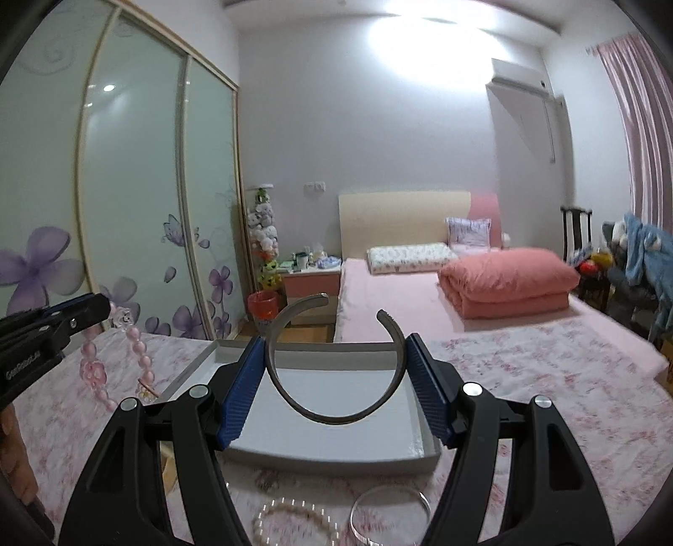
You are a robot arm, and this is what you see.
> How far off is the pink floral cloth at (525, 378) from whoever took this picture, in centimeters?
26.6 centimeters
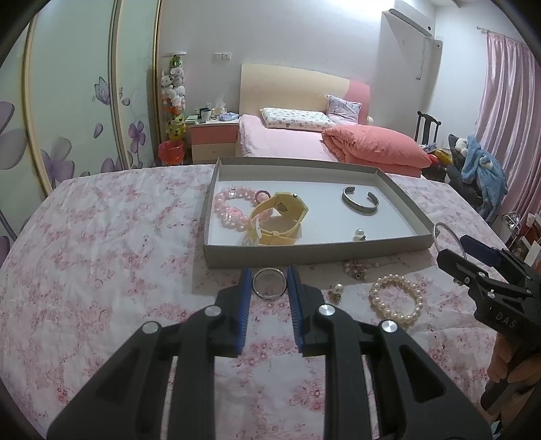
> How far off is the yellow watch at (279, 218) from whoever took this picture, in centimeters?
27.5 centimeters
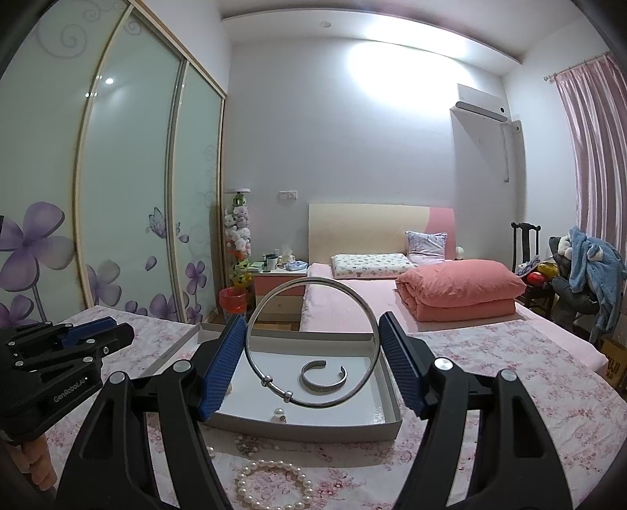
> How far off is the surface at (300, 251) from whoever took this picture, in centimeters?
228.3 centimeters
